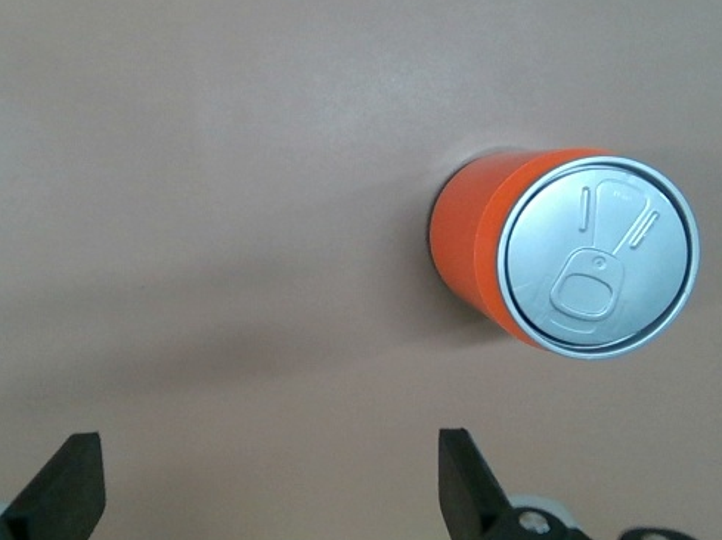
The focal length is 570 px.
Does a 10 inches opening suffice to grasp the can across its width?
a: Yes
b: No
a: Yes

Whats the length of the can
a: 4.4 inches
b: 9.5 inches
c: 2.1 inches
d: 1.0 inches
b: 9.5 inches

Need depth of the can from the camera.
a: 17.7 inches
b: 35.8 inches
a: 17.7 inches

